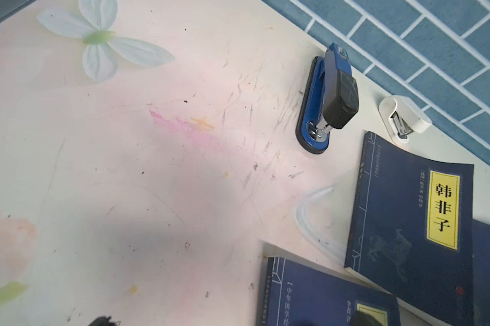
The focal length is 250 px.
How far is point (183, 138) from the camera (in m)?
0.230
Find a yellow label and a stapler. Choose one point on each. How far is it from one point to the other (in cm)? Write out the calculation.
Yellow label: pixel (443, 198), depth ≈ 28.8 cm
Stapler: pixel (404, 118), depth ≈ 33.5 cm
Gap in the image plane ≈ 9.8 cm
Depth gap = 33.5 - 28.8 = 4.7 cm
Distance = √(gap in the image plane² + depth gap²) = √(9.8² + 4.7²) = 10.9 cm
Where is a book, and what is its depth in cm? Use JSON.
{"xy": [409, 247], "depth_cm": 26.0}
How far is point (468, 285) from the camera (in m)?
0.246
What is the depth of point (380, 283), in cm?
23.4
